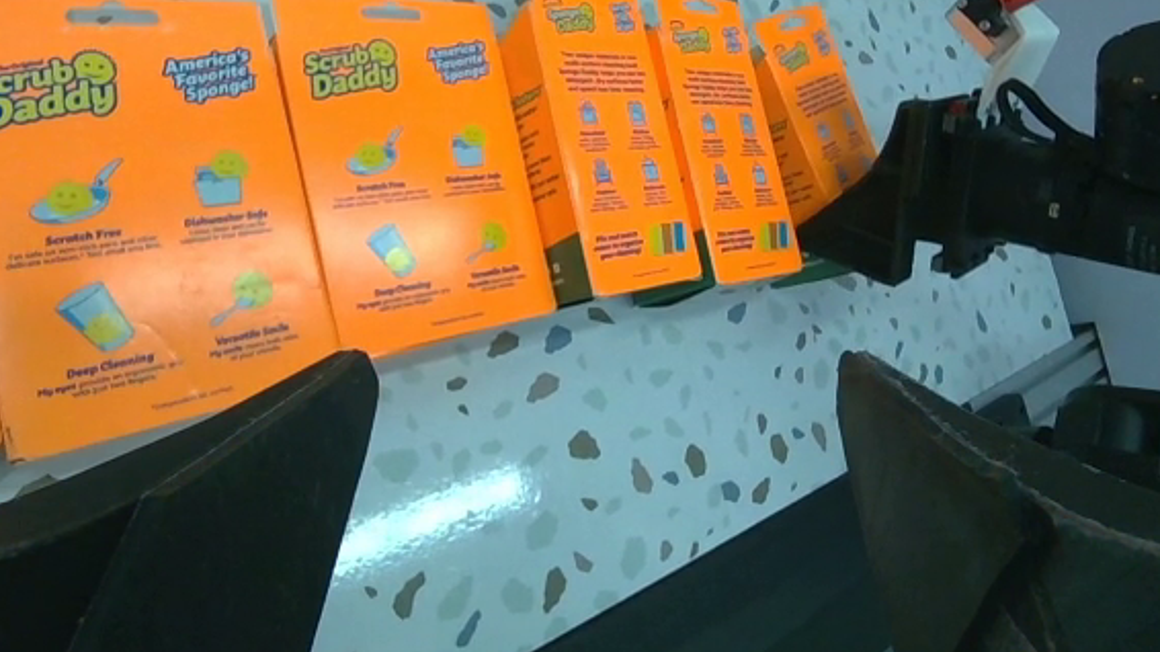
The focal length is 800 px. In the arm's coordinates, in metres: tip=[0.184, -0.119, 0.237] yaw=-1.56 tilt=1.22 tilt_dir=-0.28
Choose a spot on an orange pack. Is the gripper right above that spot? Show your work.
Orange pack: at (152, 286)
Going straight down, the gripper lands at: (273, 413)
Error right in the picture ≈ -0.055 m
Error up in the picture ≈ 0.039 m
Picture right, in the arm's axes = (cos(yaw), sin(yaw)) = (cos(-1.56), sin(-1.56)) = (0.011, -1.000)
Picture up, in the arm's axes = (-sin(yaw), cos(yaw)) = (1.000, 0.011)
Move = error right × picture right + error up × picture up = -0.055 × (0.011, -1.000) + 0.039 × (1.000, 0.011) = (0.038, 0.055) m
Goal = tip + move = (0.184, -0.119) + (0.038, 0.055) = (0.222, -0.064) m
Length of the move = √(0.038² + 0.055²) = 0.067 m
Lined up (within 0.02 m)? 0.067 ≥ 0.02, so no
